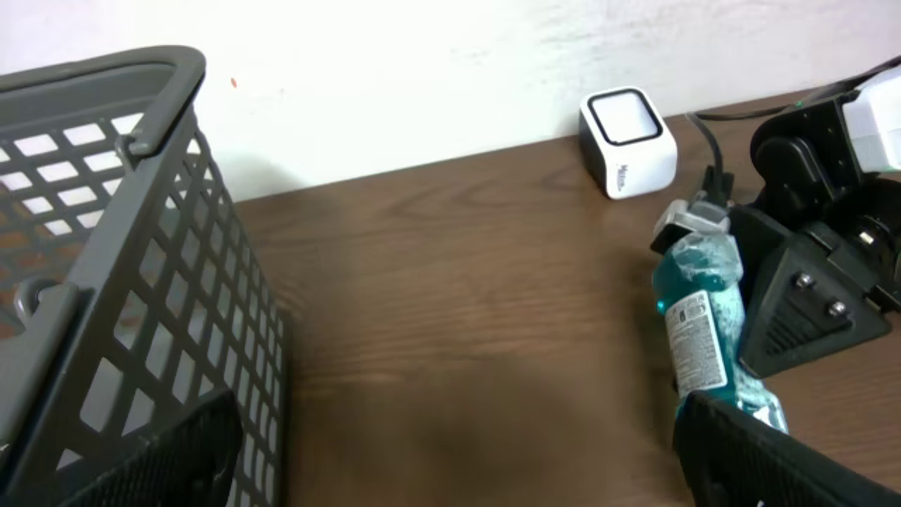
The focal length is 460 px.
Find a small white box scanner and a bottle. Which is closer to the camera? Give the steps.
Small white box scanner: at (627, 141), depth ≈ 53.4 cm
Bottle: at (698, 272), depth ≈ 28.1 cm
Depths: 28.1 < 53.4
Closer: bottle
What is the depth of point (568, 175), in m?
0.610
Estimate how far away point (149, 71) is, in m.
0.307
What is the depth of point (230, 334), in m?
0.295
